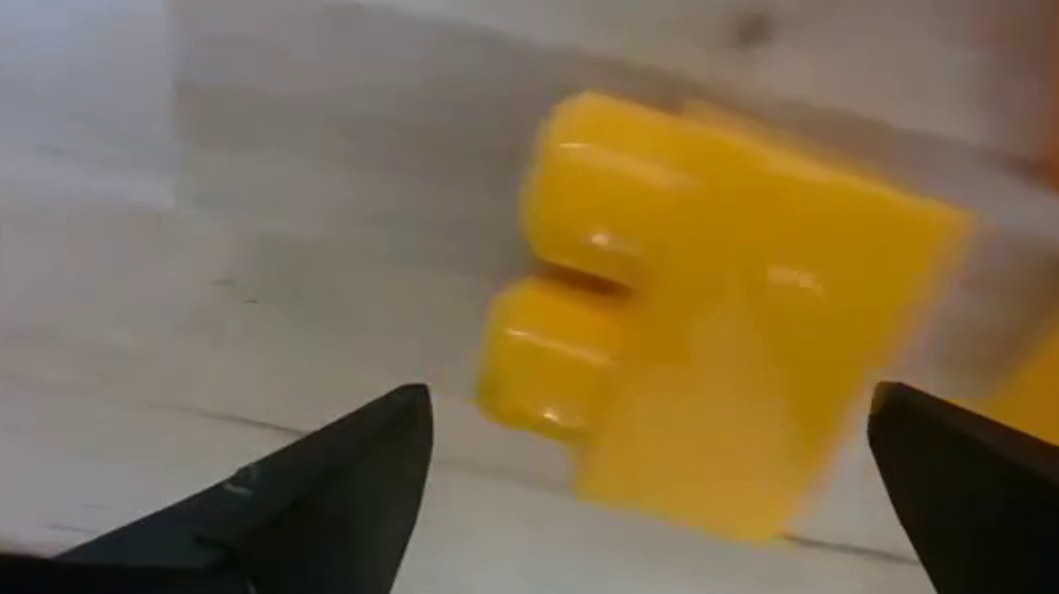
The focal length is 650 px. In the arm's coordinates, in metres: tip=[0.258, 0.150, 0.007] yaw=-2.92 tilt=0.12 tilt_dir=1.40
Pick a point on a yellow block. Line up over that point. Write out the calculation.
Yellow block: pixel (718, 367)
Where the gripper would land: (668, 416)
Error right in the picture ≈ 0.007 m
Error up in the picture ≈ 0.013 m
Picture right, in the arm's axes = (cos(yaw), sin(yaw)) = (cos(-2.92), sin(-2.92)) = (-0.976, -0.220)
Picture up, in the arm's axes = (-sin(yaw), cos(yaw)) = (0.220, -0.976)
Move = error right * picture right + error up * picture up = 0.007 * (-0.976, -0.220) + 0.013 * (0.220, -0.976) = (-0.004, -0.014) m
Target = tip + move = (0.258, 0.150) + (-0.004, -0.014) = (0.254, 0.136) m
Distance to move = sqrt((-0.004)^2 + (-0.014)^2) = 0.015 m
Already lined up (within 0.02 m)? 0.015 < 0.02, so yes
